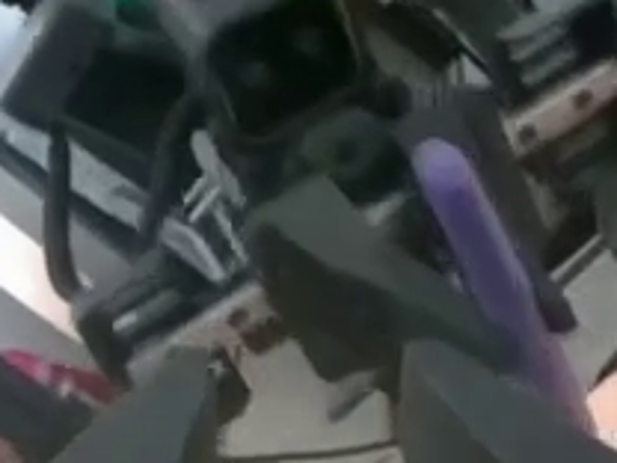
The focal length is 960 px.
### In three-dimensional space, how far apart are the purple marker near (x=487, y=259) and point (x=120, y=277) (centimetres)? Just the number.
11.1

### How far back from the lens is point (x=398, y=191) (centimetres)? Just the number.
28.1

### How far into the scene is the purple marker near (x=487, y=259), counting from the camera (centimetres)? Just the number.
20.9

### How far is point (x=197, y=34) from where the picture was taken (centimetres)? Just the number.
27.1

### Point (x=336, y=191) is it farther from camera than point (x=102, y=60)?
No

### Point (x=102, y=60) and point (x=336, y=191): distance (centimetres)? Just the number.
10.7

